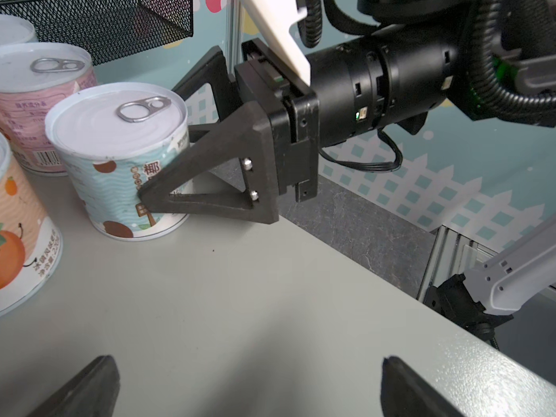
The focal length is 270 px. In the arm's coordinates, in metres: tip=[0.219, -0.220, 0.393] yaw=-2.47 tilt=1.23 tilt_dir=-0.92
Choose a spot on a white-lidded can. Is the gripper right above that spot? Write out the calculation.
White-lidded can: pixel (118, 127)
Where the gripper would land: (238, 400)
Error right in the image ≈ -0.070 m
Error up in the image ≈ 0.108 m
Image right, in the arm's axes = (cos(yaw), sin(yaw)) = (cos(-2.47), sin(-2.47)) = (-0.783, -0.622)
Image up, in the arm's axes = (-sin(yaw), cos(yaw)) = (0.622, -0.783)
Move = error right · image right + error up · image up = -0.070 · (-0.783, -0.622) + 0.108 · (0.622, -0.783) = (0.122, -0.041) m
Goal = tip + move = (0.219, -0.220) + (0.122, -0.041) = (0.341, -0.261) m
Length of the move = √(0.122² + (-0.041)²) = 0.129 m
Lined up (within 0.02 m)? 0.129 ≥ 0.02, so no
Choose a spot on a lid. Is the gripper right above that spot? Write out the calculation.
Lid: pixel (28, 66)
Where the gripper would land: (238, 400)
Error right in the image ≈ -0.148 m
Error up in the image ≈ 0.169 m
Image right, in the arm's axes = (cos(yaw), sin(yaw)) = (cos(-2.47), sin(-2.47)) = (-0.783, -0.622)
Image up, in the arm's axes = (-sin(yaw), cos(yaw)) = (0.622, -0.783)
Move = error right · image right + error up · image up = -0.148 · (-0.783, -0.622) + 0.169 · (0.622, -0.783) = (0.221, -0.040) m
Goal = tip + move = (0.219, -0.220) + (0.221, -0.040) = (0.440, -0.260) m
Length of the move = √(0.221² + (-0.040)²) = 0.225 m
Lined up (within 0.02 m)? 0.225 ≥ 0.02, so no
